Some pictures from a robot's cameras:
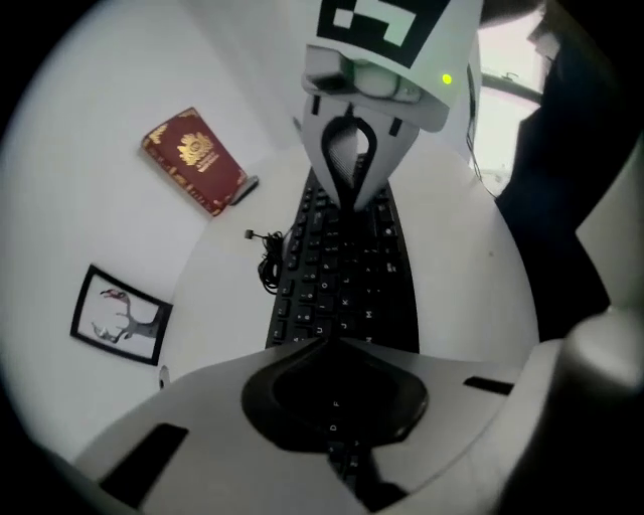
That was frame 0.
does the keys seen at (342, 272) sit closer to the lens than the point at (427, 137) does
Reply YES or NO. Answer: YES
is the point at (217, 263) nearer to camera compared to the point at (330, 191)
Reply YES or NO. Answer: NO
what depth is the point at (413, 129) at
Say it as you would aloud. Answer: Eight centimetres
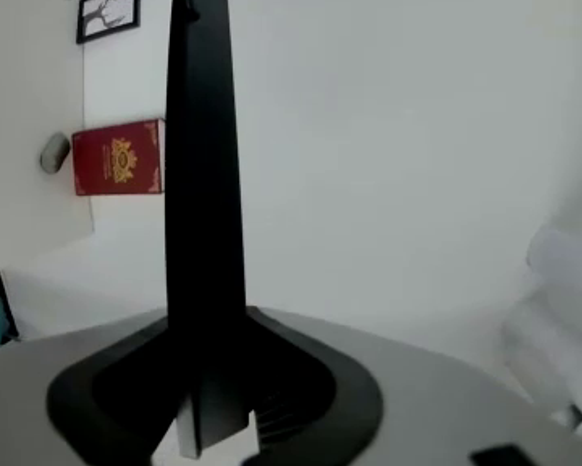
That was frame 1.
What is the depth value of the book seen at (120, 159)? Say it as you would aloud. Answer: Forty-five centimetres
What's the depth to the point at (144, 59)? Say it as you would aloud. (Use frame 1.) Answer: Forty-three centimetres
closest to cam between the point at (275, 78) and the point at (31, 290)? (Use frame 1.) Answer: The point at (275, 78)
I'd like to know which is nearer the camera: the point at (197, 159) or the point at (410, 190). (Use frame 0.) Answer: The point at (410, 190)
